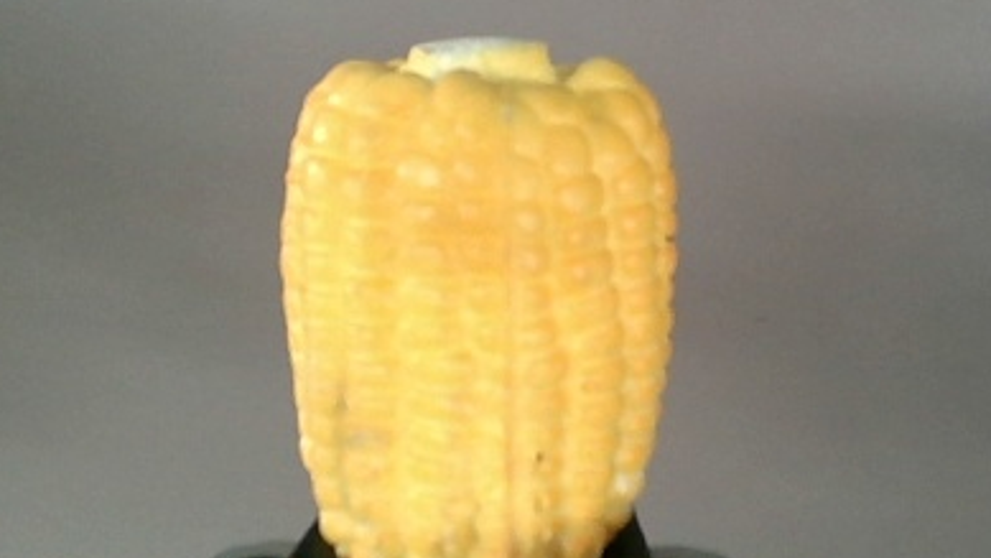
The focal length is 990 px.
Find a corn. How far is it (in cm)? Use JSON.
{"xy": [482, 194], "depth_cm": 11.5}
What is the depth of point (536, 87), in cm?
12.4
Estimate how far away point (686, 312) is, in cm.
47.4
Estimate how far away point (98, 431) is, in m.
0.529
